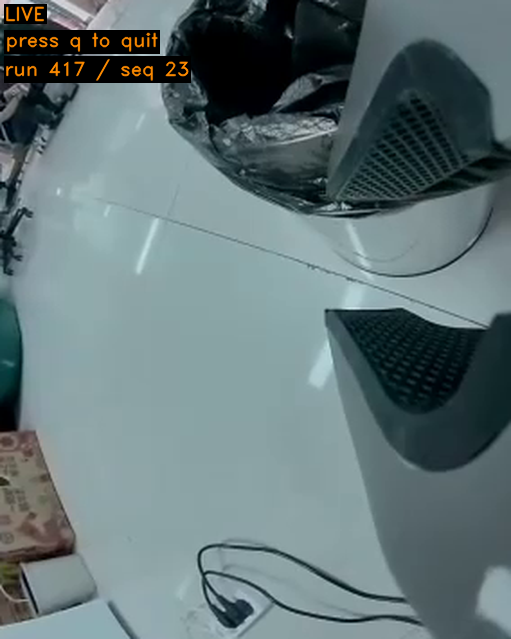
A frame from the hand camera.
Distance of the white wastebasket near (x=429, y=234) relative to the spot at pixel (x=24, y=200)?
About 345.3 centimetres.
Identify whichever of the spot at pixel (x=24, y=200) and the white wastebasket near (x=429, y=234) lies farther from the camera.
The spot at pixel (x=24, y=200) is the more distant one.
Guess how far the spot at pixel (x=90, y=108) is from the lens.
I'd estimate 114.7 centimetres.
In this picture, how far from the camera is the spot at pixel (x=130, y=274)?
Its depth is about 67.3 centimetres.
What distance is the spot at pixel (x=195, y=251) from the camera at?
54.1 centimetres or so.
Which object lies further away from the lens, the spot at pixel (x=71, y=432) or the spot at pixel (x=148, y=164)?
The more distant is the spot at pixel (x=71, y=432).
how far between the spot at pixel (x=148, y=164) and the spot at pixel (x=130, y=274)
Roughly 34.4 centimetres.
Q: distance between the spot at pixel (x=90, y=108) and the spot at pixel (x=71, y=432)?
~178.5 centimetres
